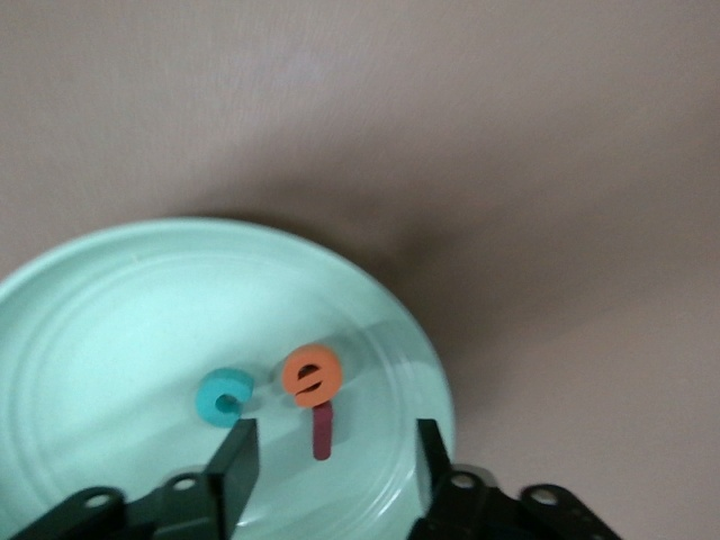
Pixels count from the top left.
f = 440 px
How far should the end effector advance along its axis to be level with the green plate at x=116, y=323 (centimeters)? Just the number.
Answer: 1.3
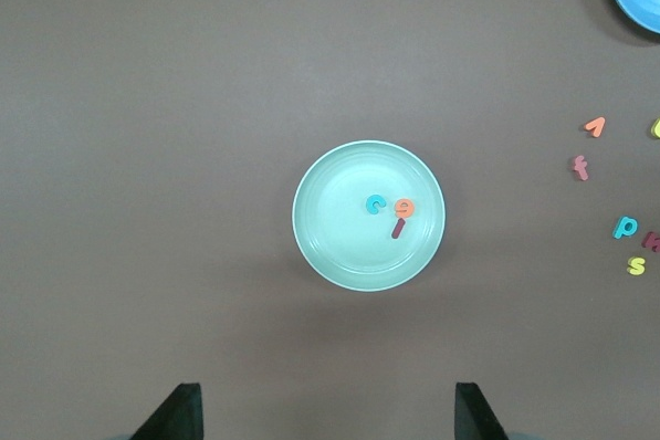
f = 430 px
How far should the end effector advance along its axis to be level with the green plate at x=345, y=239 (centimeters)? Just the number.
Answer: 41.4
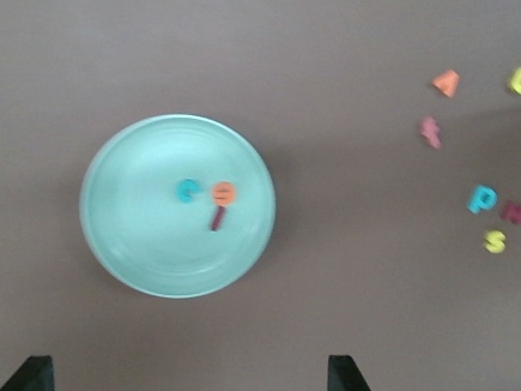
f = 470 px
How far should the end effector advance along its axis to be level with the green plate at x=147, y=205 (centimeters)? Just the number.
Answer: 33.5
